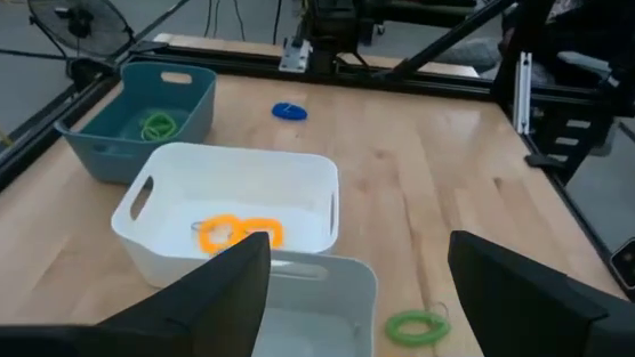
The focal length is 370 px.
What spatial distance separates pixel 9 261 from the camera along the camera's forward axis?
0.367 m

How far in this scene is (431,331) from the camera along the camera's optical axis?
13.66 inches

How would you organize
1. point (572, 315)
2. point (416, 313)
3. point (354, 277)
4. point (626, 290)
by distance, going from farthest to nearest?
1. point (626, 290)
2. point (416, 313)
3. point (354, 277)
4. point (572, 315)

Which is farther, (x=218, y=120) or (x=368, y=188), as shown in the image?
(x=218, y=120)

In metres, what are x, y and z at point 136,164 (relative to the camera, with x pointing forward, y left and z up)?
(0.427, 0.209, 0.016)

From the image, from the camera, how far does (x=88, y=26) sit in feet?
7.399

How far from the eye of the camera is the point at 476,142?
2.026 ft

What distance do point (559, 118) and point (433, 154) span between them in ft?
1.204

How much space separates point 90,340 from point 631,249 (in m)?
0.518

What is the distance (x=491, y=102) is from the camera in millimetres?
735

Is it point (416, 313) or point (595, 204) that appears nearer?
point (416, 313)

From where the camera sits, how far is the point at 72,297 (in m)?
0.344

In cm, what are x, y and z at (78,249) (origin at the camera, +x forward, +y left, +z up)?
(38.4, 24.9, -7.4)

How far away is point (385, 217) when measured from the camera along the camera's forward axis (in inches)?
18.16

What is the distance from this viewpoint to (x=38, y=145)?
0.490 metres

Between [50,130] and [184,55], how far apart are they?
320mm

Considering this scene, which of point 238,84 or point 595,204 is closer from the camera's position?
point 238,84

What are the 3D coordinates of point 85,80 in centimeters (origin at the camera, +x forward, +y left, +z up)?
(65.1, 40.9, 17.3)

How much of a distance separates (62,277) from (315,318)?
249 mm

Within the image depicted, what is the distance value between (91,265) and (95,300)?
4.4 cm

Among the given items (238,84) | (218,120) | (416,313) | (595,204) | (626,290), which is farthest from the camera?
(595,204)

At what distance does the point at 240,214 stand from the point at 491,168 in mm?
383

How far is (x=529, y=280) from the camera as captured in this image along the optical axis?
0.071 meters
